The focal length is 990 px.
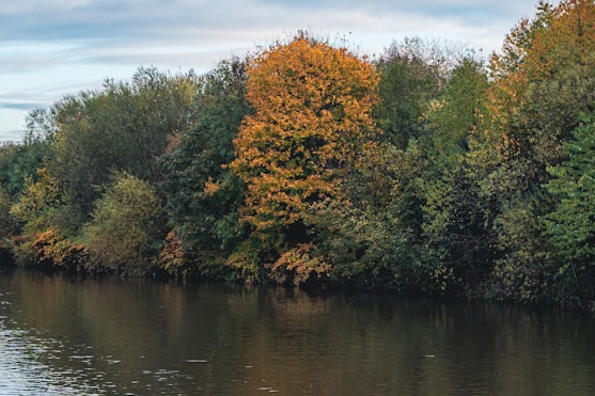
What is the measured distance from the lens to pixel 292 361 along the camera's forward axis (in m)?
32.7

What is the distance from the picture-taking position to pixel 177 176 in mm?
65221

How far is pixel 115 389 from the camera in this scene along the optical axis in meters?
28.4

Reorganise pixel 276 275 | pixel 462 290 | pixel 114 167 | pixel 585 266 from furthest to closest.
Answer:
pixel 114 167
pixel 276 275
pixel 462 290
pixel 585 266

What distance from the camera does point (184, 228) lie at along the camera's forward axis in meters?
63.6

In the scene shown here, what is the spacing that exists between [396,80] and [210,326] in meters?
25.0

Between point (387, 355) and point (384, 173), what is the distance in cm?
2046

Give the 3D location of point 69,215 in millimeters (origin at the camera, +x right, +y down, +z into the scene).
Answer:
(-17157, 1269, 75036)

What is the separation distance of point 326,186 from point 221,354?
2293 centimetres

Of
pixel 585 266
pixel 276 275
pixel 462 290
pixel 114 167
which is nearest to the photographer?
pixel 585 266

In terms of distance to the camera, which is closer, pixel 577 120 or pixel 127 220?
pixel 577 120

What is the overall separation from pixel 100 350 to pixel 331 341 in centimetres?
833

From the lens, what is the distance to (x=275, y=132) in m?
57.8

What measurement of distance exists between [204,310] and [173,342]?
10931 mm

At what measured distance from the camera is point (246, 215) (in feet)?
195

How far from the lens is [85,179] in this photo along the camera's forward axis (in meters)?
75.6

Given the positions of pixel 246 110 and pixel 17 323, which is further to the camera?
pixel 246 110

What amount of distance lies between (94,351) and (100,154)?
42.3 metres

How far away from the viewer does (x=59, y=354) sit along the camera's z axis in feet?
113

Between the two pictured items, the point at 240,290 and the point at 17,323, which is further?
the point at 240,290

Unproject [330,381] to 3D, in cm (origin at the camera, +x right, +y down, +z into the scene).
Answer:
(97, 533, 2921)

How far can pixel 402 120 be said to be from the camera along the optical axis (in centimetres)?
5978

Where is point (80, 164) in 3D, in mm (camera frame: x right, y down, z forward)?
(-16571, -2543, 75795)
